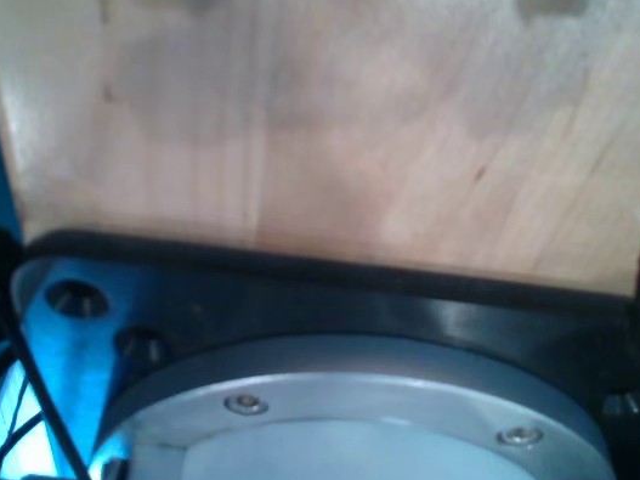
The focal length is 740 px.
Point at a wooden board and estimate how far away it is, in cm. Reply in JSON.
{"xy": [413, 83], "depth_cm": 10.7}
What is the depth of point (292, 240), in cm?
13.2
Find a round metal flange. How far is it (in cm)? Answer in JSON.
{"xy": [464, 397], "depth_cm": 13.6}
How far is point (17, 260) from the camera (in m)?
0.15
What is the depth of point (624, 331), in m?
0.14
